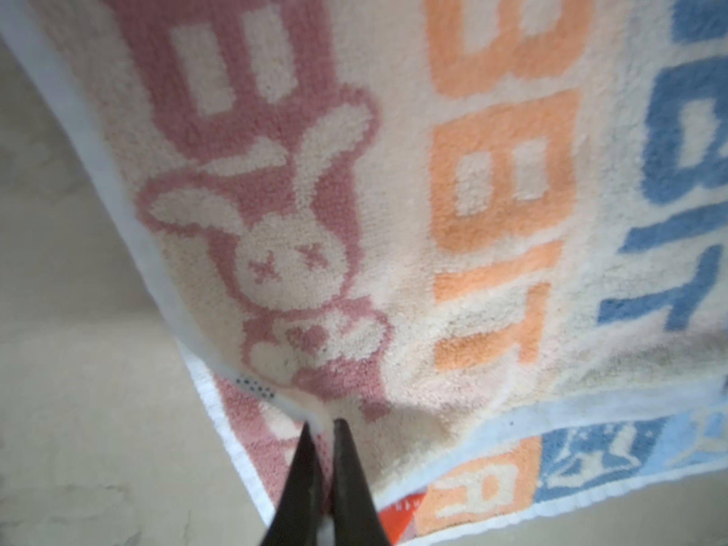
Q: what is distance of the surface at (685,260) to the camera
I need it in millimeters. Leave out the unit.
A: 116
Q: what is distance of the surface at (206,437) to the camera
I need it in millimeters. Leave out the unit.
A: 118
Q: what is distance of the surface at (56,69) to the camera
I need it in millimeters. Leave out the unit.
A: 59
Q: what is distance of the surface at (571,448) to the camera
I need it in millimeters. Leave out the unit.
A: 162
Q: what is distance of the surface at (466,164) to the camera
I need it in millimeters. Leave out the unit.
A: 87
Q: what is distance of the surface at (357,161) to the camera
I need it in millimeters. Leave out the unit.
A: 80
